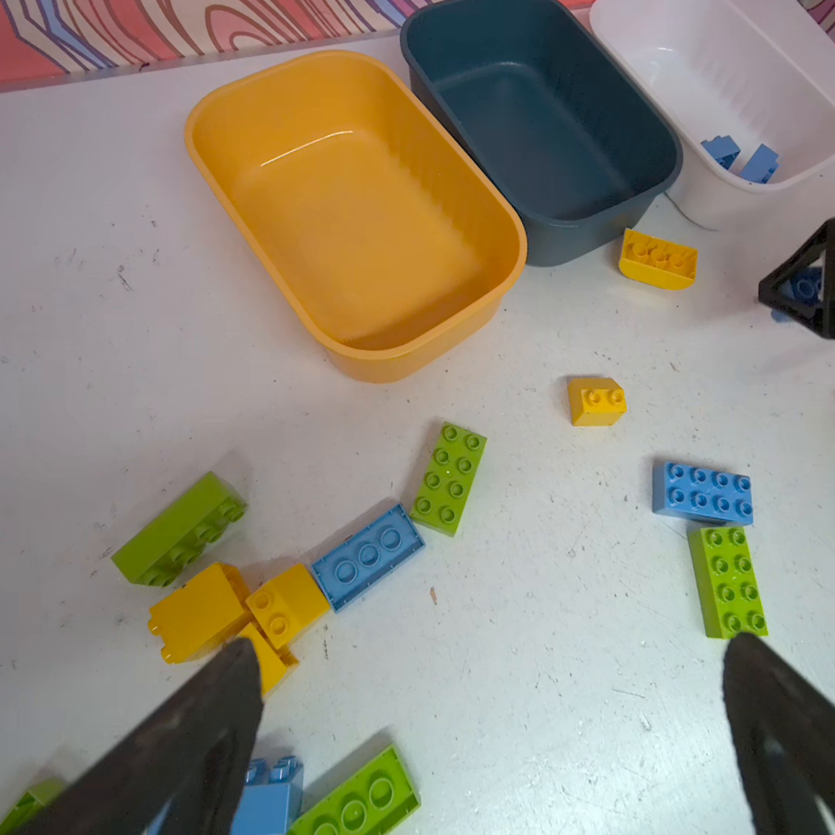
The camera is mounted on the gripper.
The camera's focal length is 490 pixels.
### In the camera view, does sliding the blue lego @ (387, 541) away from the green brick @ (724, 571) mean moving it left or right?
Left

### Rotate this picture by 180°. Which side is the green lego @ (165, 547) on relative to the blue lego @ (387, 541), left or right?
Right

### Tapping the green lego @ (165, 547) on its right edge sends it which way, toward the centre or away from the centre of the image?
Away from the centre

